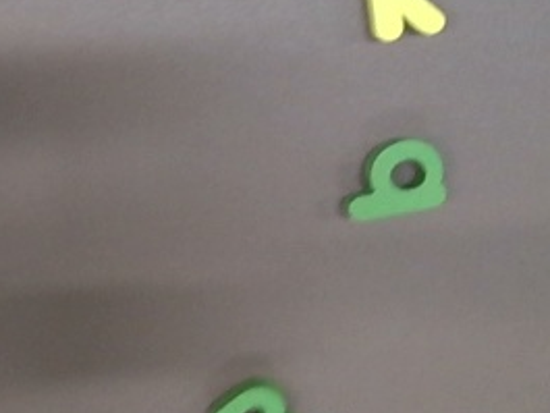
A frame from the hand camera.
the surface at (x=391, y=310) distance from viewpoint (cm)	29.4
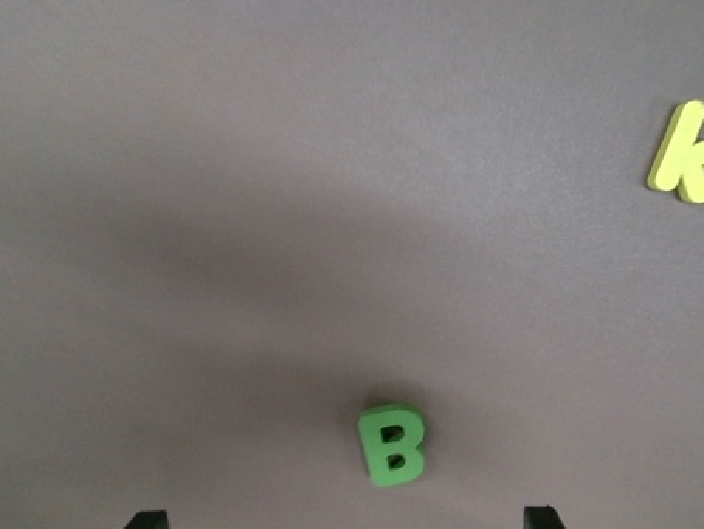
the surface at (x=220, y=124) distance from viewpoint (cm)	22.8
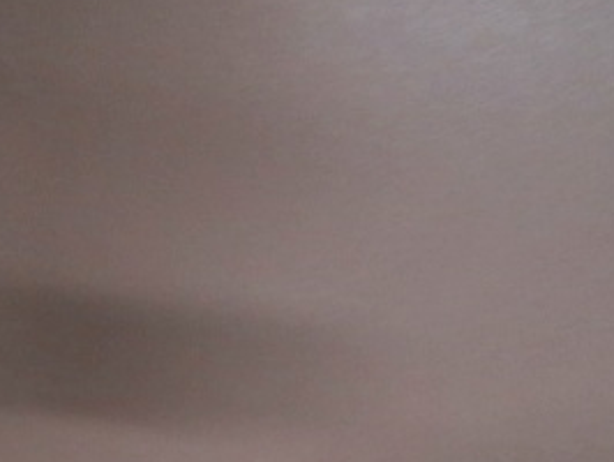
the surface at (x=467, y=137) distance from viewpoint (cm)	25.4
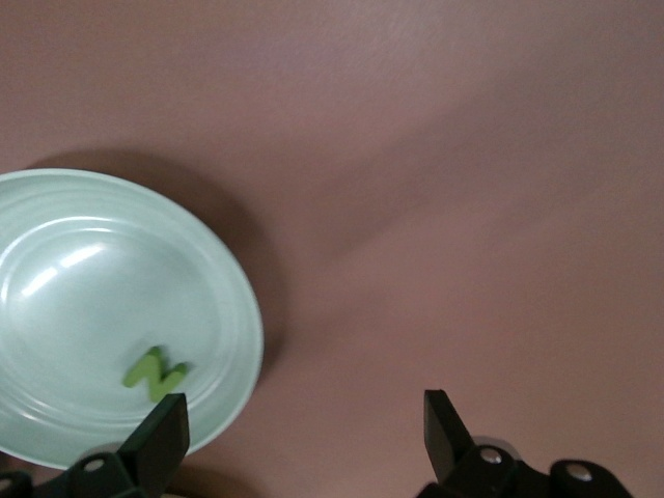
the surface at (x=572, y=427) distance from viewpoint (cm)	33.0
